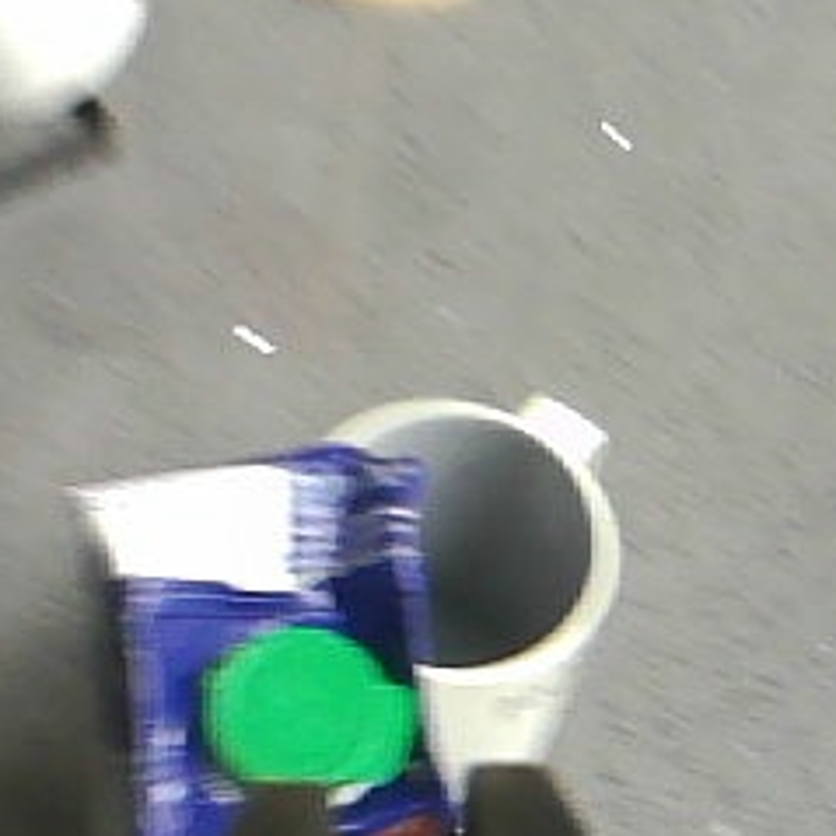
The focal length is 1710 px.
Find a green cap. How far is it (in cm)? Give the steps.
Location: (306, 711)
Opposite edges: (204, 704), (414, 704)
Size in the image = 414 − 204 = 210 px
True size ≈ 3.8 cm
Depth = focal length × true size / size in the image = 1710 × 3.8 / 210 = 30.9 cm
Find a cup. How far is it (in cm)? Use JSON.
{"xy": [522, 529], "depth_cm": 48.1}
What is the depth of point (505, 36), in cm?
67.9
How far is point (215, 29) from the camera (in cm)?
67.2
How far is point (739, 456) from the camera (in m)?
0.58
